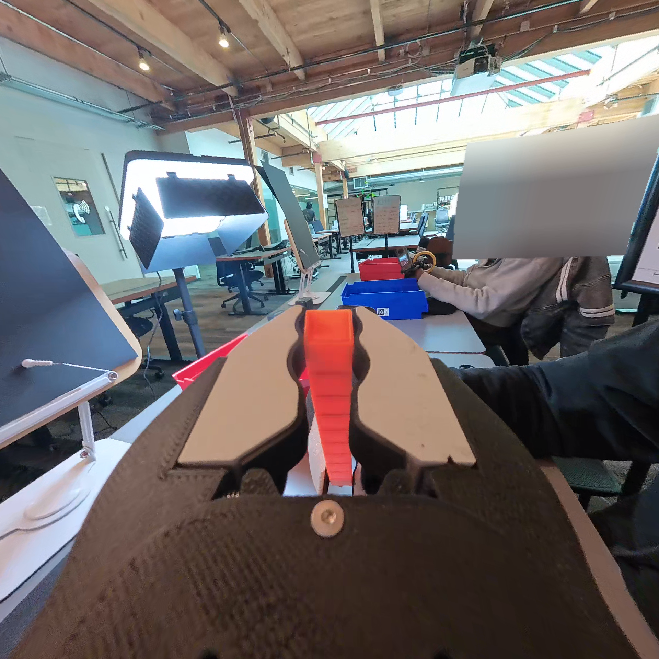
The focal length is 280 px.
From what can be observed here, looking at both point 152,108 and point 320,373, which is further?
point 152,108

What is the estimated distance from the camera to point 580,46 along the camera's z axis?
3541 mm

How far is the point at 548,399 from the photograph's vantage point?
1.213 ft

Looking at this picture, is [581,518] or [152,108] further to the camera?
[152,108]

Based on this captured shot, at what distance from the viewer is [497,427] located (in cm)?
7.1

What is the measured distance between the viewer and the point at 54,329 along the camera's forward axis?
0.39 metres

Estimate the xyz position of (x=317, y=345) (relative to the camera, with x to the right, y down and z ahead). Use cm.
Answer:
(-0.5, 0.7, 11.6)

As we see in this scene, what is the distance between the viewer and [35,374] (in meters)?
0.35

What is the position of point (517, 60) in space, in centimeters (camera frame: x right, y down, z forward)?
(256.6, -366.5, 376.9)

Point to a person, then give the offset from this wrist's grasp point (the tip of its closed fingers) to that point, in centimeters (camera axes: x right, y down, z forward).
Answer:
(517, 292), offset (63.5, -11.5, 79.0)

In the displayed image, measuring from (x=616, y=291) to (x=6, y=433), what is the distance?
3.87 m

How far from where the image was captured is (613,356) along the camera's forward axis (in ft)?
1.07

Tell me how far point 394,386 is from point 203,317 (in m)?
4.05

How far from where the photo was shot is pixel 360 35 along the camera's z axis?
3872mm

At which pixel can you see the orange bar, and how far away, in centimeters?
(330, 374), 13.0 centimeters

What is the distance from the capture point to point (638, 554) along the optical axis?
25.4 cm

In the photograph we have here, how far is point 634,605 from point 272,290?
4.85 m

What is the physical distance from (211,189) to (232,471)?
525 millimetres

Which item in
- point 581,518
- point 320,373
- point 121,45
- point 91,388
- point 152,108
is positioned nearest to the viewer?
point 320,373
